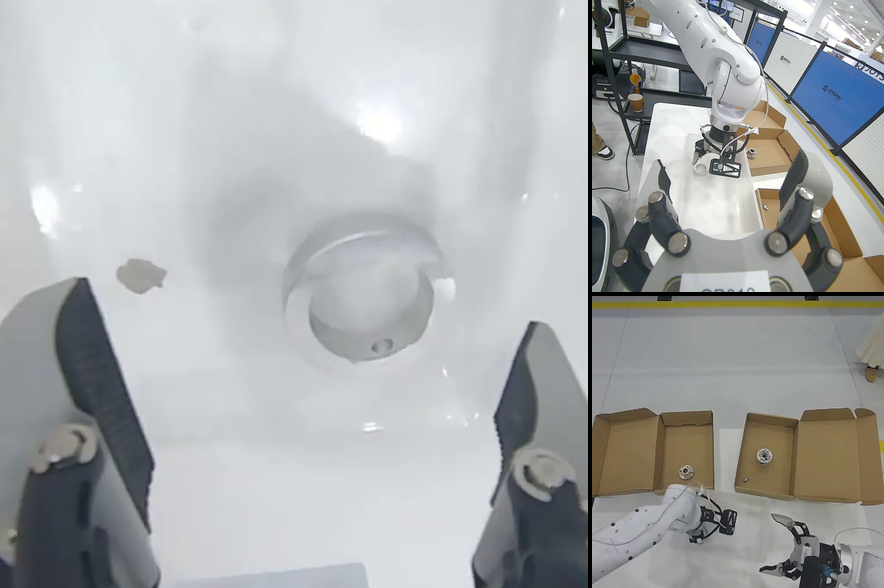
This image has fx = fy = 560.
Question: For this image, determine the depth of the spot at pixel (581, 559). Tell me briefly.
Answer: About 77 millimeters from the camera.

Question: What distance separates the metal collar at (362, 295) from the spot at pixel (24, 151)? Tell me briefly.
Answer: ~106 millimeters

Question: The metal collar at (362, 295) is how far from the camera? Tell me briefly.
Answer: 180 millimeters from the camera.

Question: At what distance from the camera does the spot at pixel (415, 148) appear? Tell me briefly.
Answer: 156 millimeters from the camera.

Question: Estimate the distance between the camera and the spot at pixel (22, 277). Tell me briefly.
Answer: Roughly 165 millimeters.

